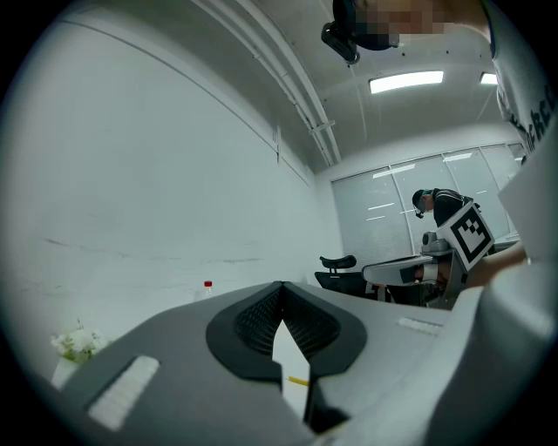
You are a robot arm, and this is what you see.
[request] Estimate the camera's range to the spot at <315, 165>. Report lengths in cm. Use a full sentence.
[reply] The camera is separated from the spot at <315, 165> by 248.2 centimeters.
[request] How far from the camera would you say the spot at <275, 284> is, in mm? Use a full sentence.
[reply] The estimated depth of the spot at <275, 284> from the camera is 106 millimeters.
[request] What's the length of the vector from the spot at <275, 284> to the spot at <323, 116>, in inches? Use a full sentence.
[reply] The vector from the spot at <275, 284> to the spot at <323, 116> has a length of 75.7 inches.
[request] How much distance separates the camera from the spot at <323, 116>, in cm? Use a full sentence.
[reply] Seen from the camera, the spot at <323, 116> lies at a depth of 133.7 centimeters.
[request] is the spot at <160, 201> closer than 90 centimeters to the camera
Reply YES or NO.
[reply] YES
